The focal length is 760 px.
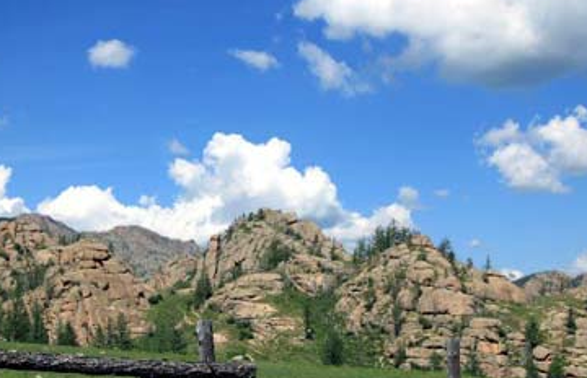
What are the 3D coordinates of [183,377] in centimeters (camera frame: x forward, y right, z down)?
(815, -119, 204)

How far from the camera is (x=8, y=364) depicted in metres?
7.51

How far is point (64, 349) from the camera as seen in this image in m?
58.9

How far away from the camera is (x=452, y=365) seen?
1033 centimetres

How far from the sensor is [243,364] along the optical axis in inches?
332

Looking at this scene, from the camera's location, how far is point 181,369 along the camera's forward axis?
8036 mm

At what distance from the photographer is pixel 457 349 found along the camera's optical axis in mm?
10410

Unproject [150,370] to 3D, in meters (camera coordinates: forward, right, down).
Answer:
(8.08, -1.53, 1.95)

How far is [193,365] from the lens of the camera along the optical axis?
8062 mm

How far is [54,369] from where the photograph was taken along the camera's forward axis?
300 inches

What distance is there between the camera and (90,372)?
305 inches
